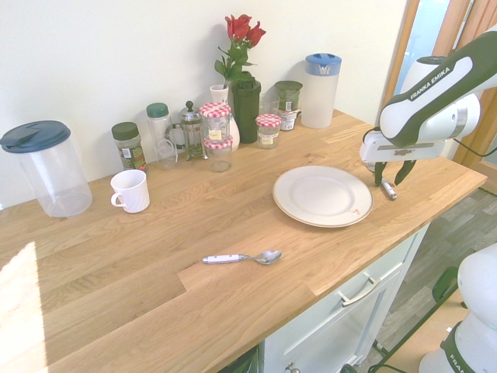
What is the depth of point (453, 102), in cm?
47.0
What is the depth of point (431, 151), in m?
0.745
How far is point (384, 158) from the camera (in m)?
0.756
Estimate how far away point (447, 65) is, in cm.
45.4
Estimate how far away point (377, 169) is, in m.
0.792
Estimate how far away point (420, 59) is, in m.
0.606
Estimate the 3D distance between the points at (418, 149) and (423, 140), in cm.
19.4
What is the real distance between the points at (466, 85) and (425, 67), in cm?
18.3
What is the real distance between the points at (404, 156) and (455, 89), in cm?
32.5
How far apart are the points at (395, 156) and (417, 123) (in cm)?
24.1
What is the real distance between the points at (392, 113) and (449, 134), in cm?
11.6
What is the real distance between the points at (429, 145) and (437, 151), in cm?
2.8
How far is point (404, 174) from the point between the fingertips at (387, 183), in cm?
5.4
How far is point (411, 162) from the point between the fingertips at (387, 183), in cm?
9.2
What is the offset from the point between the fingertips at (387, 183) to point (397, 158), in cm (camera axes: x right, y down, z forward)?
-1.3, -6.1, -8.4
